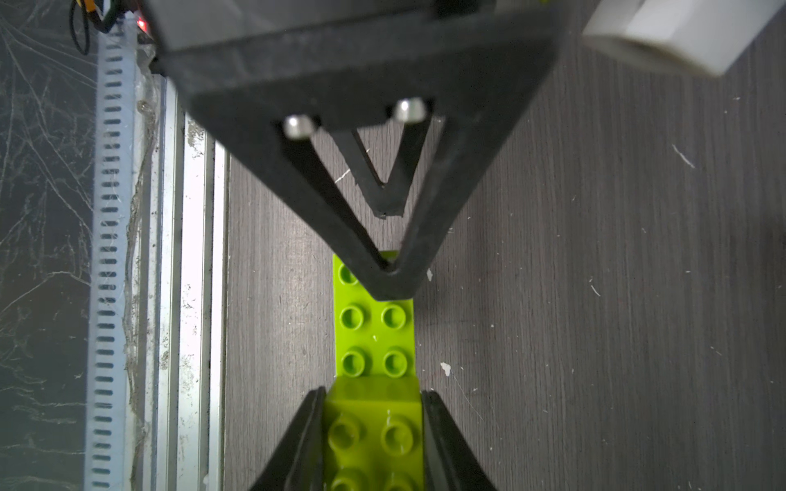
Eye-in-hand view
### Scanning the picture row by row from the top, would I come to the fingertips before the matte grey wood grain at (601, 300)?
No.

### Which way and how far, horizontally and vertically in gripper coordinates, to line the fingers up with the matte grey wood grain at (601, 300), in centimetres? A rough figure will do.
It's 17 centimetres to the right and 4 centimetres down in the gripper's frame.

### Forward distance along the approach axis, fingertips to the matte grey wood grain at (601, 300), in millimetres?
Close to 114 millimetres.

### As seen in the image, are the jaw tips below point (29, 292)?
Yes.

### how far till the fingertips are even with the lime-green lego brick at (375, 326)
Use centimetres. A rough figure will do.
About 2 centimetres.

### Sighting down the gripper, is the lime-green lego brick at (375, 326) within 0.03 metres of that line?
Yes

